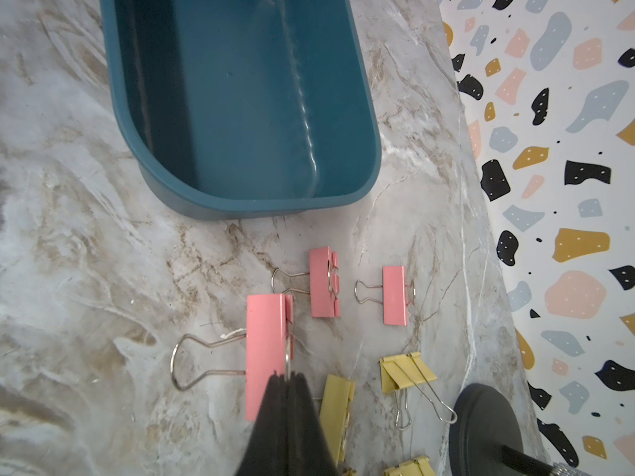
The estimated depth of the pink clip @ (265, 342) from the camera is five inches.
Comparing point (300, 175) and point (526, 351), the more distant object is point (526, 351).
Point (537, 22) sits sixteen inches from the camera.
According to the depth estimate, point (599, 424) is fifteen inches from the camera.
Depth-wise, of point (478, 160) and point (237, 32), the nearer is point (237, 32).
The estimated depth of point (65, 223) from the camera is five inches.
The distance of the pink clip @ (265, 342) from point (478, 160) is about nineteen inches.
